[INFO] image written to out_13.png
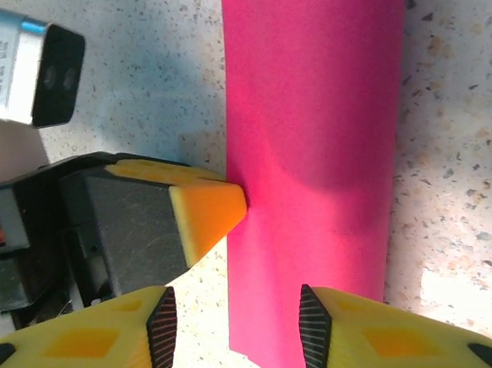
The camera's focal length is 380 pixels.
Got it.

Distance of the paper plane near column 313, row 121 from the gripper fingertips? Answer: 6.3 centimeters.
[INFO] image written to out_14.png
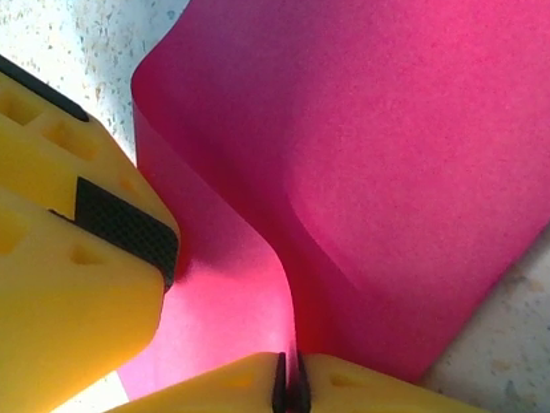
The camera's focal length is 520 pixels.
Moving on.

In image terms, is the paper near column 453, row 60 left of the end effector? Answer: Nope.
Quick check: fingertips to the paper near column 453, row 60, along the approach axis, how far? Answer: 0.8 centimeters.
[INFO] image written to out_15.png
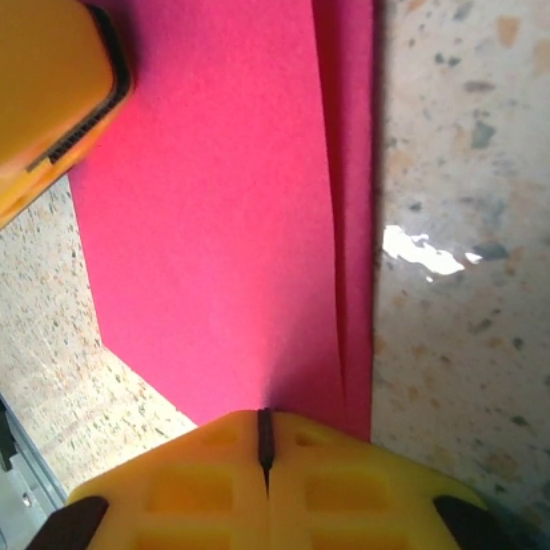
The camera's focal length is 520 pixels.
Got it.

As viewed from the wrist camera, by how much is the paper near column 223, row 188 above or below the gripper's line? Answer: 4.5 centimeters up.
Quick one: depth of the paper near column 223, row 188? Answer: 8.0 centimeters.
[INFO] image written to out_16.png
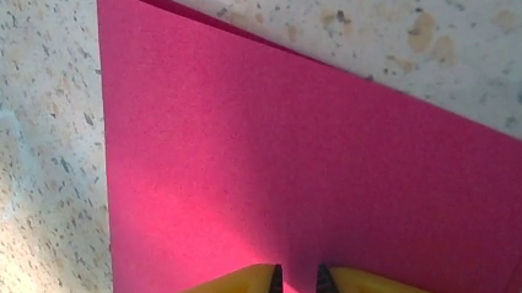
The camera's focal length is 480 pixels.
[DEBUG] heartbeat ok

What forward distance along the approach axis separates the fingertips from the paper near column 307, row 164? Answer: 0.5 centimeters.
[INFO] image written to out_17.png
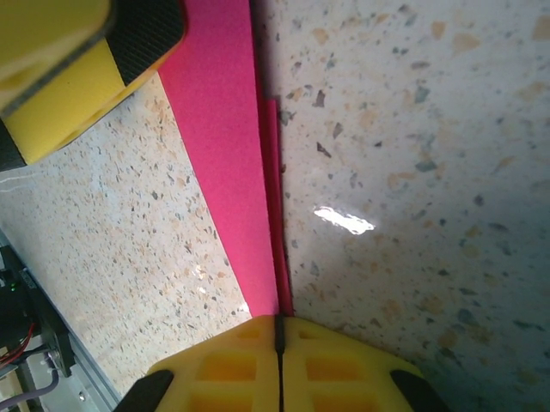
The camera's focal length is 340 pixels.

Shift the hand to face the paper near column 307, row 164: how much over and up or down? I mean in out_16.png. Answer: 0.1 centimeters to the right, 2.5 centimeters up.
